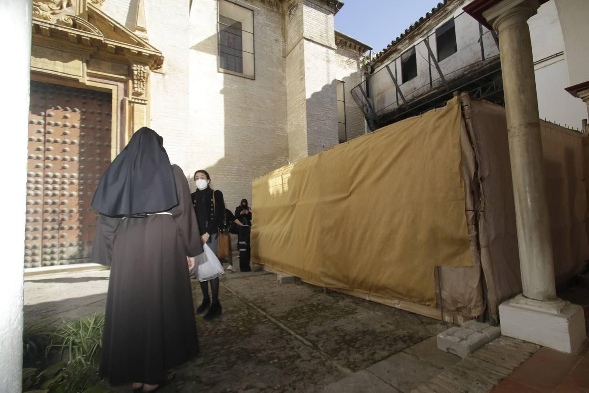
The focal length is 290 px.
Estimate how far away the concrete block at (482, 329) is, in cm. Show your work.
Edge pixels: (469, 320), (498, 337)
Actual size ≈ 29.6 cm
Size in pixels = √((498 - 469)² + (337 - 320)²) = 34 px
Depth = focal length · actual size / size in pixels = 290 · 29.6 / 34 = 252.5 cm
